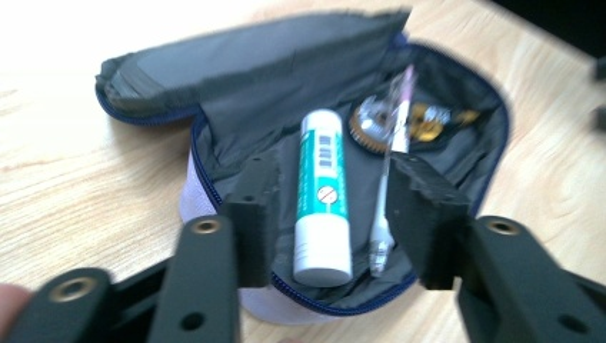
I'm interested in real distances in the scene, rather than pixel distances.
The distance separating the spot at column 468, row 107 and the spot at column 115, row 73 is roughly 9.7 in.
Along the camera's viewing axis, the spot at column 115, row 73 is 7.5 in out.
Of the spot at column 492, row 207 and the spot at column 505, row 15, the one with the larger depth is the spot at column 505, row 15.
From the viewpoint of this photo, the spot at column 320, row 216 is 5.5 in away.
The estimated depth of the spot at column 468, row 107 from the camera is 9.3 in.
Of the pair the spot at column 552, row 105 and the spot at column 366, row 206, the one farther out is the spot at column 552, row 105.
